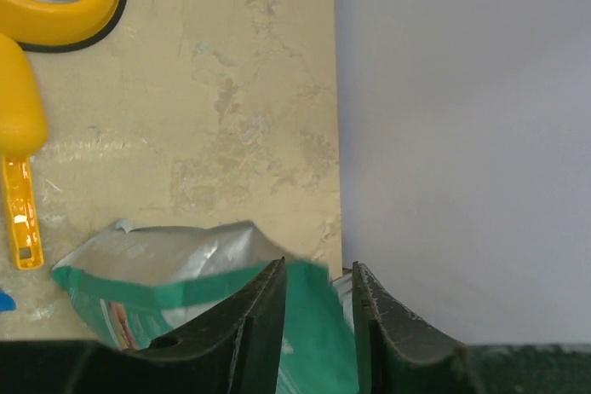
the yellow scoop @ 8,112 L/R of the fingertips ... left
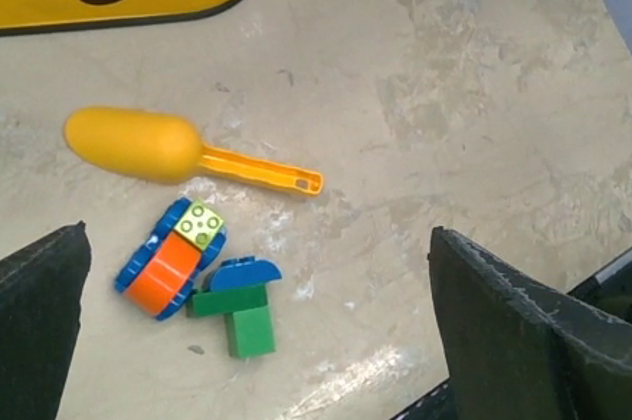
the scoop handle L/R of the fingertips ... left
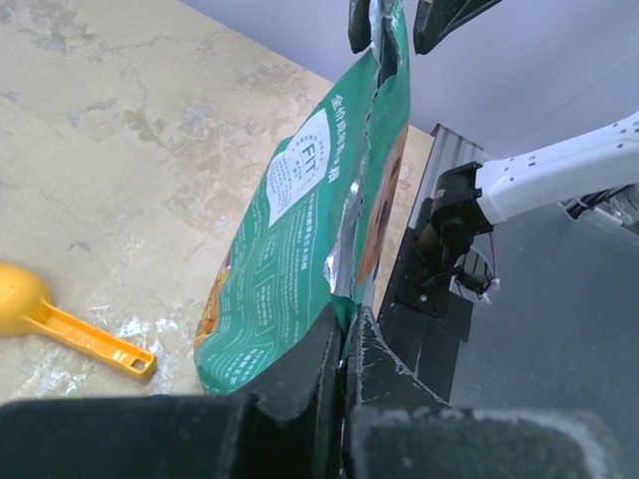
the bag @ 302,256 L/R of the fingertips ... left
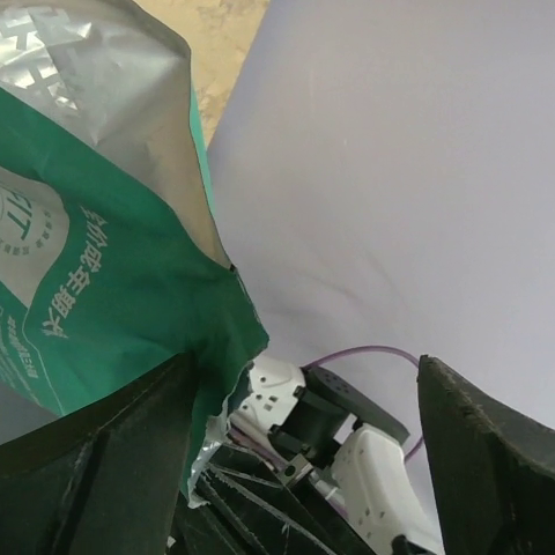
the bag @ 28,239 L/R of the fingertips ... left
